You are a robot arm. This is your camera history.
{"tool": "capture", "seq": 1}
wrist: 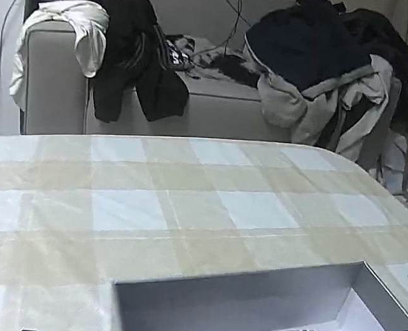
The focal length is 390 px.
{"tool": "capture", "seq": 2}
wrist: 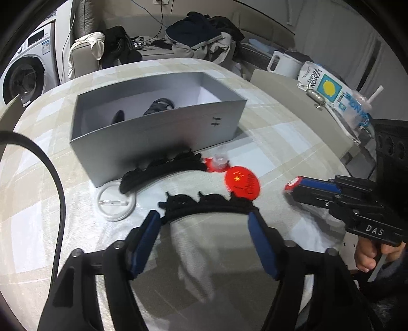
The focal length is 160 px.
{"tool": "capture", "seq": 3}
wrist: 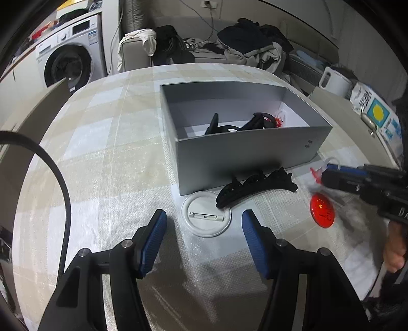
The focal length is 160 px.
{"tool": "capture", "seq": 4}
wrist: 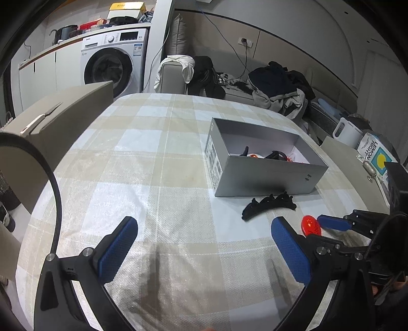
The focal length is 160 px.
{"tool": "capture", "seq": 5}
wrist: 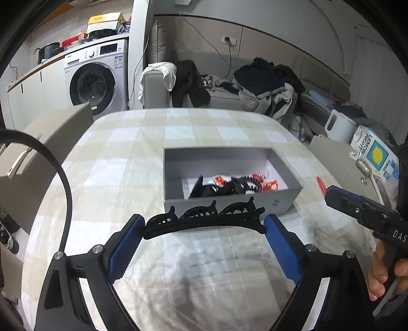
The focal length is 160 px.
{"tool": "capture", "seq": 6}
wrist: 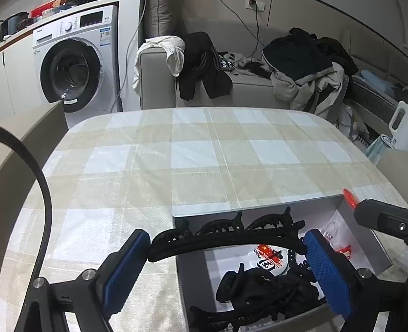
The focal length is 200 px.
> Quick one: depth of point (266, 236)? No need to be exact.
10 centimeters.
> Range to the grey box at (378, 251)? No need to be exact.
12 centimeters.
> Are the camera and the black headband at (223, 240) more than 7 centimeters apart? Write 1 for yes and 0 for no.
1
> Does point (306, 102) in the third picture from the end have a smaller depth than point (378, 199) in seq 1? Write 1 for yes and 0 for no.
0
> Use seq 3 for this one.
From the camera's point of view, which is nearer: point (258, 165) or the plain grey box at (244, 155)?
The plain grey box at (244, 155).
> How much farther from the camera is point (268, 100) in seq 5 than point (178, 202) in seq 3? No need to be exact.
99 centimeters.
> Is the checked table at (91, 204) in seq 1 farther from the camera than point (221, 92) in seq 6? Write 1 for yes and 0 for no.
0
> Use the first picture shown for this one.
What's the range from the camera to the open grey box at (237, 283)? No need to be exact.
24 centimeters.
